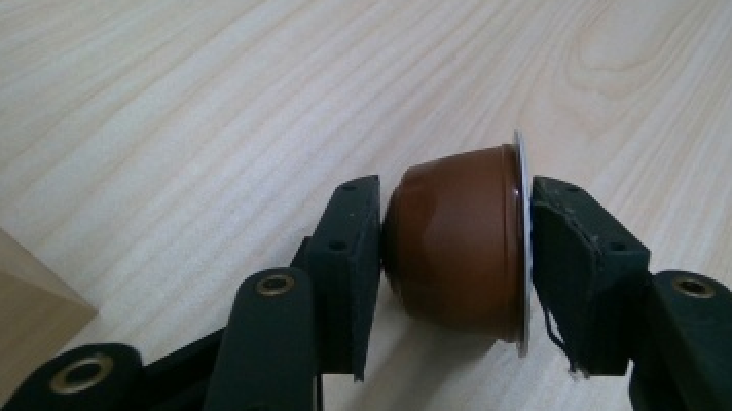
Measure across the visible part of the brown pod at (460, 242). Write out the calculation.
Real span ≈ 2.9 cm
Edges: (385, 241), (527, 243)
Apparent span = √((527 − 385)² + (243 − 241)²) = 142 px
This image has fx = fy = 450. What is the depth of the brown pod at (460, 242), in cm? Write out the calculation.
Distance from the camera = focal length × real span / apparent span = 450 × 2.9 / 142 = 9.2 cm
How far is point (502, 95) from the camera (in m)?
0.166
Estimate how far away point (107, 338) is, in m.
0.111
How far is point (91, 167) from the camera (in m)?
0.130
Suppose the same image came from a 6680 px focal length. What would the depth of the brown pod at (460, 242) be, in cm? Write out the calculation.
Distance from the camera = focal length × real span / apparent span = 6680 × 2.9 / 142 = 136.4 cm
